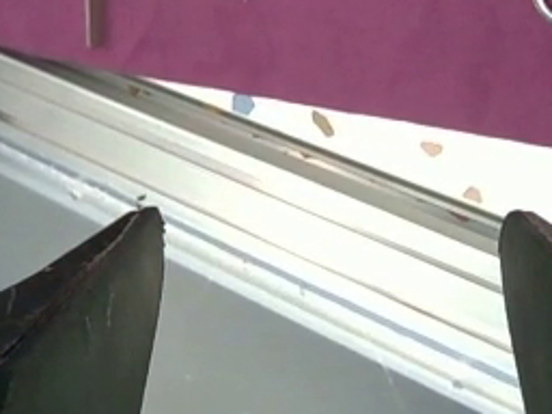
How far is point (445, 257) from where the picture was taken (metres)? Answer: Its depth is about 0.353 m.
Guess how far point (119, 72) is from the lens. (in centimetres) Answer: About 41.2 cm from the camera.
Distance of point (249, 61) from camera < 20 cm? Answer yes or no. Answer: No
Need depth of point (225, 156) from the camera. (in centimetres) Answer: Somewhere near 40.0 cm.
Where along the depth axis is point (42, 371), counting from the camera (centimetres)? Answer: 9.1 cm, roughly.
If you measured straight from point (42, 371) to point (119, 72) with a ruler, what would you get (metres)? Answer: approx 0.335 m
